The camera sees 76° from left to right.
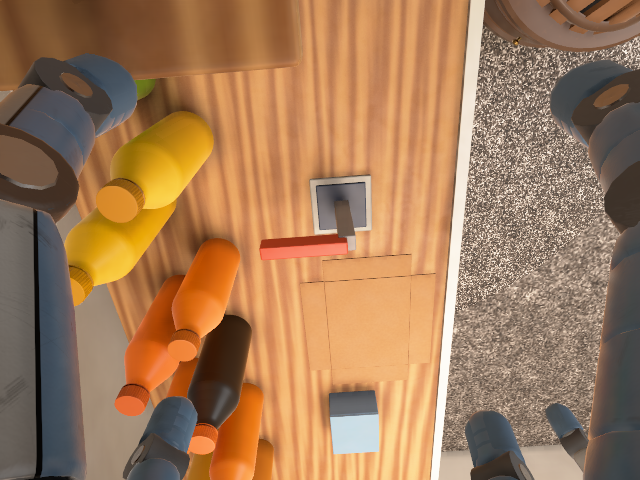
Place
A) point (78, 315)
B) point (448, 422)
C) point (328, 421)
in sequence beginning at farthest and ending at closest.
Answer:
point (448, 422) → point (78, 315) → point (328, 421)

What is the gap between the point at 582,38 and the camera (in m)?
1.105

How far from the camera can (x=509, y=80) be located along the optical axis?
4.647 ft

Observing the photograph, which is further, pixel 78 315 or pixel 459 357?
pixel 459 357

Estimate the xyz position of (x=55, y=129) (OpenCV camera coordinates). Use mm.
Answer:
(-57, -24, 90)

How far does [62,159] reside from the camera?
0.085 m

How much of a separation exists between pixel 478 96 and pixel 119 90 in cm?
152.1

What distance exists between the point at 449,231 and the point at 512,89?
0.979 metres

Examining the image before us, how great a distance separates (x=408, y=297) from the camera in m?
0.778

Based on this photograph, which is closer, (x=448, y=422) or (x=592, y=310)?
(x=592, y=310)

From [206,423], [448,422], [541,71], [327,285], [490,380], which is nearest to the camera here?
[206,423]

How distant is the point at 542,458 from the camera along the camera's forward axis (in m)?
2.272

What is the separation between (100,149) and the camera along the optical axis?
64.1cm

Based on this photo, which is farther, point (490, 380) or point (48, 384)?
point (490, 380)

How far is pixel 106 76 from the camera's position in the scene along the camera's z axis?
0.120 m

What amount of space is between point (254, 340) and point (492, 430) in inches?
26.83

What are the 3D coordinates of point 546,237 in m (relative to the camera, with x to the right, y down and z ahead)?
(0.935, -0.010, 1.707)

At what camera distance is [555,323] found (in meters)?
1.922

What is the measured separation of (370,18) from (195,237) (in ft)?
1.439

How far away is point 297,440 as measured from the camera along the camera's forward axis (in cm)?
97.3

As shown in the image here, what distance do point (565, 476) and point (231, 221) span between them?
242.6cm

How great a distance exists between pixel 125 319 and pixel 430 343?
0.601 m

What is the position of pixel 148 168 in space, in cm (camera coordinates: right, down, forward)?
(-18.3, -7.6, 44.1)
